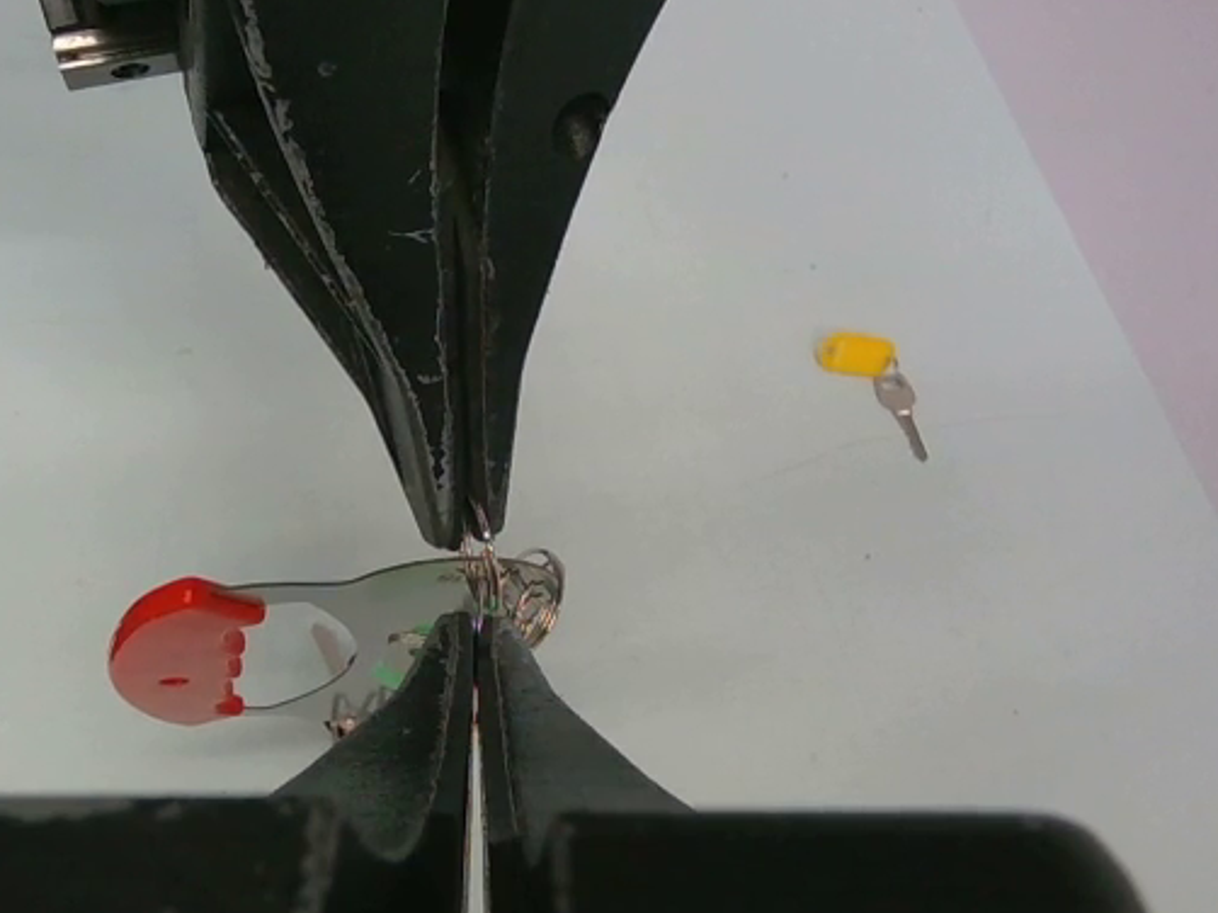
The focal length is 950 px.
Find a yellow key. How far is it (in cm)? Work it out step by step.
Position in the image: (847, 353)
Edge pixels: (816, 355), (894, 355)
Apparent size = 894 - 816 = 78 px
True size ≈ 4.5 cm
Depth = focal length × true size / apparent size = 950 × 4.5 / 78 = 54.8 cm
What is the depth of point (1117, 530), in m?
0.553
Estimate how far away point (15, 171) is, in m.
0.399
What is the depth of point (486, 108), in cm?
11.1
